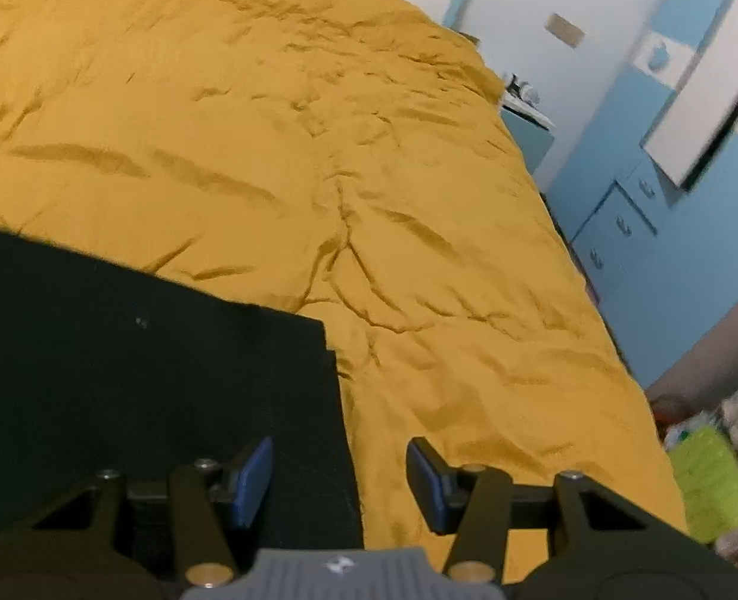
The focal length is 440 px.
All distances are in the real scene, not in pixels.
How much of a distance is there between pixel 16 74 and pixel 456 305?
620 millimetres

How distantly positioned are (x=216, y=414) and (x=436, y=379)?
0.446 feet

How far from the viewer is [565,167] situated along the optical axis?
1917 mm

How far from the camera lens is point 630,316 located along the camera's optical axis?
53.00 inches

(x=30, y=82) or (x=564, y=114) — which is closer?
(x=30, y=82)

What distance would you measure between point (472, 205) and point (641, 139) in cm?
143.4

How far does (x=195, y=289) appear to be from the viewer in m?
0.25

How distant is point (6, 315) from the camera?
0.600 ft

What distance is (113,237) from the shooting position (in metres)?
0.27

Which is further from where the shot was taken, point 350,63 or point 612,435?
point 350,63

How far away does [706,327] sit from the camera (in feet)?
3.35

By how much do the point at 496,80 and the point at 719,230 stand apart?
795mm

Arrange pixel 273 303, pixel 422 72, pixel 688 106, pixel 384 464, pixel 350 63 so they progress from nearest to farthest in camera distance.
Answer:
pixel 384 464
pixel 273 303
pixel 350 63
pixel 422 72
pixel 688 106

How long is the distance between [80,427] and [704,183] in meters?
1.58

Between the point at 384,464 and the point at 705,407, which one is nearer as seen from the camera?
the point at 384,464

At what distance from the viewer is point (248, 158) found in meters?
0.38

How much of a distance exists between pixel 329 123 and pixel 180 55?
288 mm

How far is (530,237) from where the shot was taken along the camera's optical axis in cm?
50.5

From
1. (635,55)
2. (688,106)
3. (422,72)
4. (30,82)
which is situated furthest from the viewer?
(635,55)

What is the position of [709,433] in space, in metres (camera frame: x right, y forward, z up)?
(0.948, 0.917, -0.338)

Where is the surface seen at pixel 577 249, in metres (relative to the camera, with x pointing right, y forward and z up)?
(0.885, 1.734, 0.229)

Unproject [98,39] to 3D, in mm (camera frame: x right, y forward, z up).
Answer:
(-447, 558, 461)

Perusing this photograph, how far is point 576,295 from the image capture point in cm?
44.3
